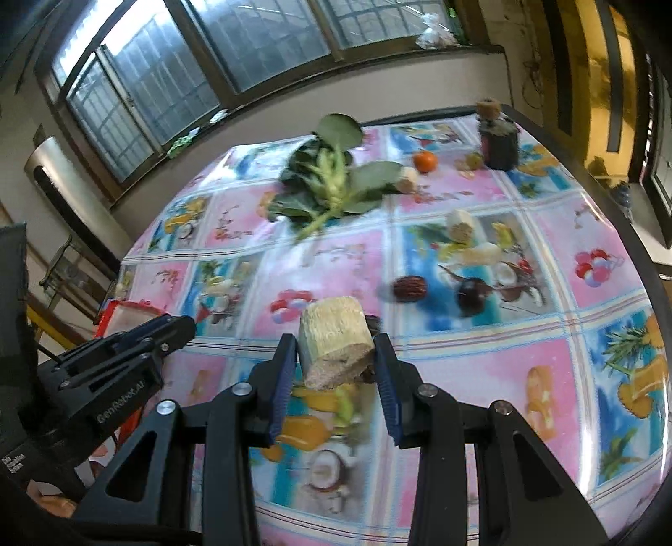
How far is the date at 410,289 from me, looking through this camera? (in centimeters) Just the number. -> 18.3
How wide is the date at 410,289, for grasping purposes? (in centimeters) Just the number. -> 2.7
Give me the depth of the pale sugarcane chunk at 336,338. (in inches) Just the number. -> 4.0
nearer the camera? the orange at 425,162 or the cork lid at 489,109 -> cork lid
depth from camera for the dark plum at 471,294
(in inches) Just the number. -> 6.1
